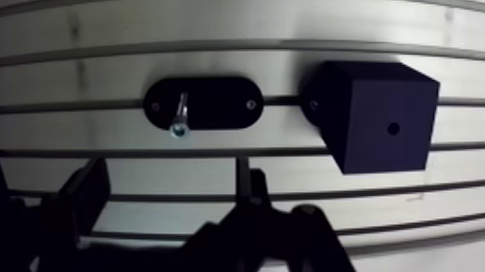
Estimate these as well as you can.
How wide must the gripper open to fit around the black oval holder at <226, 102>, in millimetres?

44 mm

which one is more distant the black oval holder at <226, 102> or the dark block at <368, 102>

the black oval holder

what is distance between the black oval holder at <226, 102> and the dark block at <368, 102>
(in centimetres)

11.8 cm

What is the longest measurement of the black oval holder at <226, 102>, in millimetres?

104 mm

